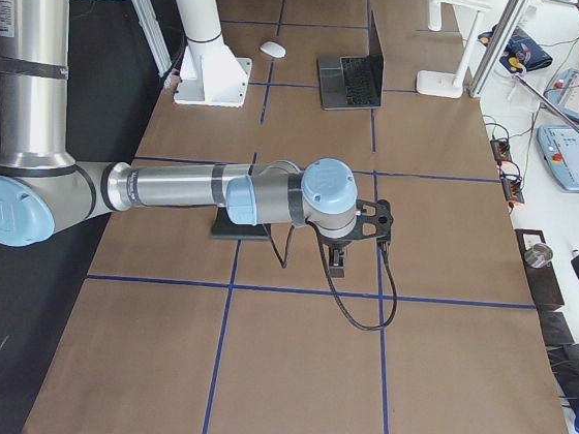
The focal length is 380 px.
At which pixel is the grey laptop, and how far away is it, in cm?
(357, 81), 149.5 cm
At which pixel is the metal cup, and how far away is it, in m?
(540, 254), 1.092 m
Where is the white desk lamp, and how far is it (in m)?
(428, 84), 1.454 m
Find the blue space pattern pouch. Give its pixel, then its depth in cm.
(521, 53), 171.9 cm
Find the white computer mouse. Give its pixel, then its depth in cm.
(275, 50), 157.0 cm
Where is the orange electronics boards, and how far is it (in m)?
(512, 185), 1.288 m
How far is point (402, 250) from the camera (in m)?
1.087
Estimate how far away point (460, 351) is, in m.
0.932
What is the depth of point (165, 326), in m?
0.966
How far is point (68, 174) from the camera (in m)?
0.617
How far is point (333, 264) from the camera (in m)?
0.701
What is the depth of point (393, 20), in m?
1.738
